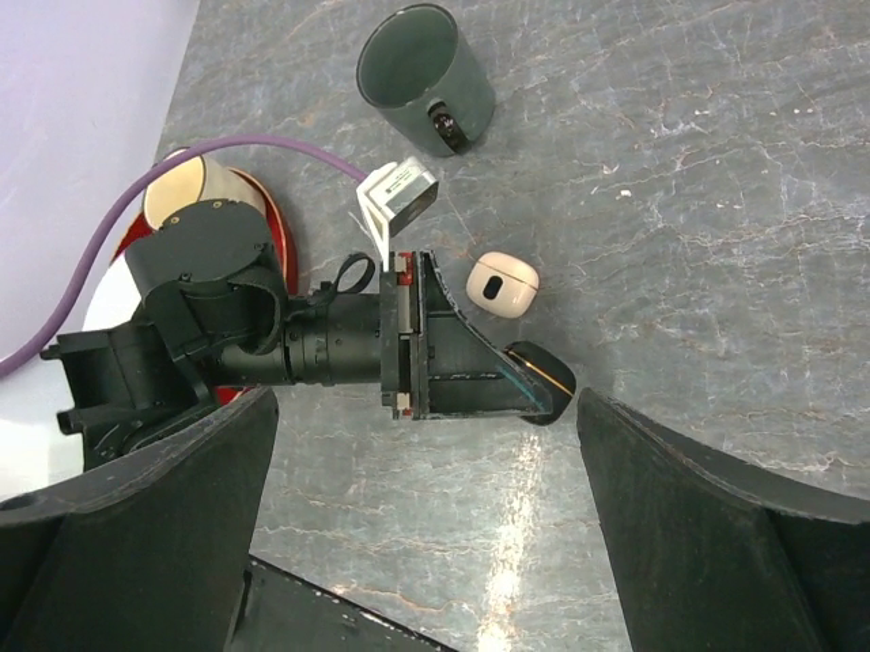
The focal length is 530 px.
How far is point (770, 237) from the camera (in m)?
0.34
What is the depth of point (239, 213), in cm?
26.5
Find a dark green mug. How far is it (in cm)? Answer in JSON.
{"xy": [422, 75], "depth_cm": 45.9}
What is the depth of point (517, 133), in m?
0.45
